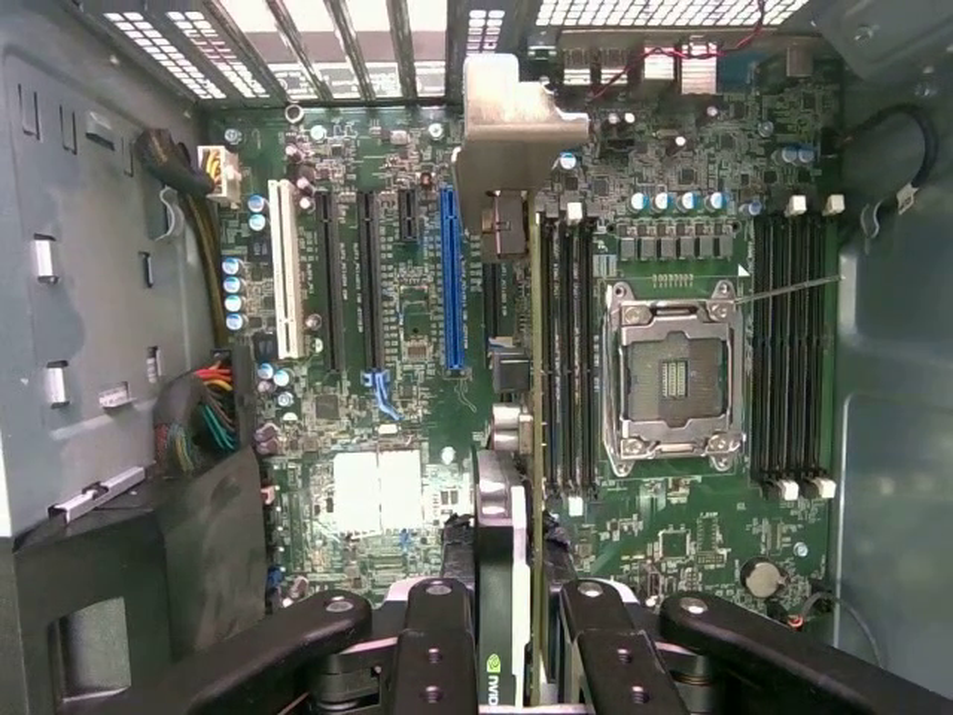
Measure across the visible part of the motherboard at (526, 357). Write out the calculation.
True size ~ 30.1 cm
Edges: (258, 379), (831, 333)
Size in pixels = sqrt((831 - 258)**2 + (379 - 333)**2) = 575 px
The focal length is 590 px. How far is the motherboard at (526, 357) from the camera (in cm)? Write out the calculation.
Distance from the camera = focal length * true size / size in pixels = 590 * 30.1 / 575 = 30.9 cm
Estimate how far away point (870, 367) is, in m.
0.29
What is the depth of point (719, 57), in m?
0.28
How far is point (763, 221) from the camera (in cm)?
30.1
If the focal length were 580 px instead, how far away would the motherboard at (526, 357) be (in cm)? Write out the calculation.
Distance from the camera = focal length * true size / size in pixels = 580 * 30.1 / 575 = 30.4 cm
